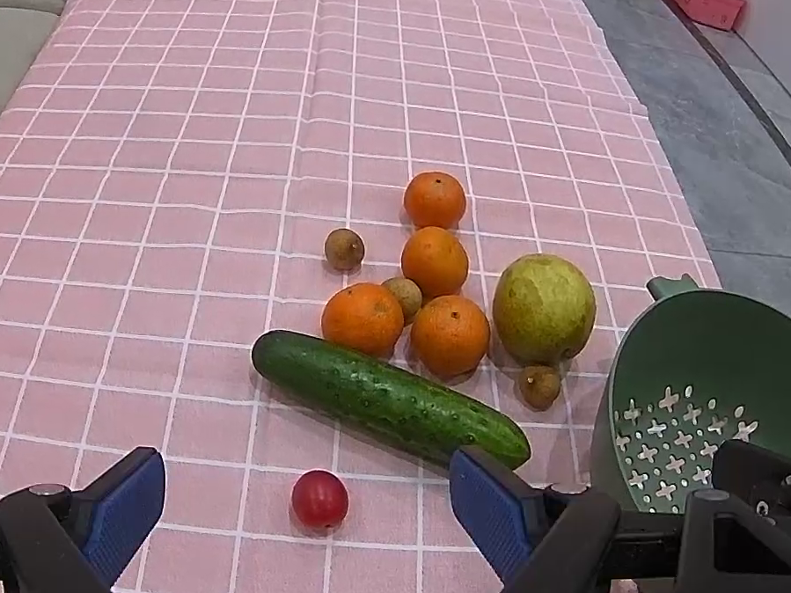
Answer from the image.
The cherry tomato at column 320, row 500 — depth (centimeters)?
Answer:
about 31.4 cm
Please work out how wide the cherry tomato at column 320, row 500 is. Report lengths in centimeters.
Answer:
about 3.0 cm
